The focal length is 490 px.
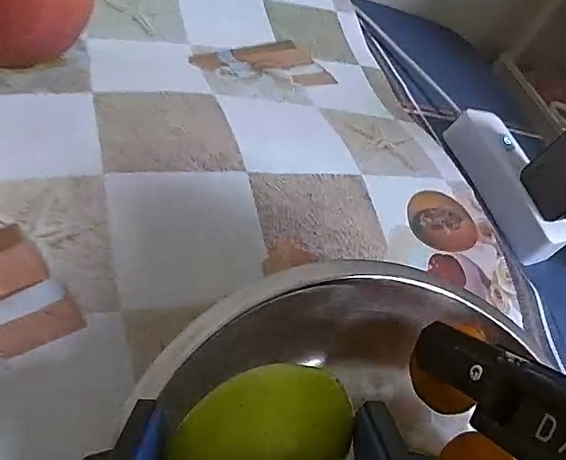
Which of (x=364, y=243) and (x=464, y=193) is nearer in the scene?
(x=364, y=243)

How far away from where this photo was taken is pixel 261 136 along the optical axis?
0.251 m

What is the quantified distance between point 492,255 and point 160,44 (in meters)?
0.241

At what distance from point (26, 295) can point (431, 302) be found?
16.7 centimetres

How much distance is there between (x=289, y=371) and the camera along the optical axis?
121 mm

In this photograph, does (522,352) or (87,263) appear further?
(522,352)

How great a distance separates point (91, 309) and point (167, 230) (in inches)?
1.86

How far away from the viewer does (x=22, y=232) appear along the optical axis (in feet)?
0.564

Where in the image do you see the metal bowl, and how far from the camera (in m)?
(326, 276), 0.185 m

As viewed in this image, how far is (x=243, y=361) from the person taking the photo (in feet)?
0.553

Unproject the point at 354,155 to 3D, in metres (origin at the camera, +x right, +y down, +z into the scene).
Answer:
(0.040, -0.042, 0.270)

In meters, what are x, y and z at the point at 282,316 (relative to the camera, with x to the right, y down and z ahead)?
(0.000, 0.032, 0.177)

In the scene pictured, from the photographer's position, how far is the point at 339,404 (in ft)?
0.387

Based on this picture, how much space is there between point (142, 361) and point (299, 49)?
0.843 ft

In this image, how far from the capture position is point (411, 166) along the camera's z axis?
28.7cm

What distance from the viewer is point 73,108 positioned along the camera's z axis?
0.721 ft

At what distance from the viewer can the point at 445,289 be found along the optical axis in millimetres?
208

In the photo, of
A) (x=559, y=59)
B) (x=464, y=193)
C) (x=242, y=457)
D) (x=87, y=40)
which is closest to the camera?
(x=242, y=457)

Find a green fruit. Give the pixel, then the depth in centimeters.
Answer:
[259,443], 10.5 centimeters
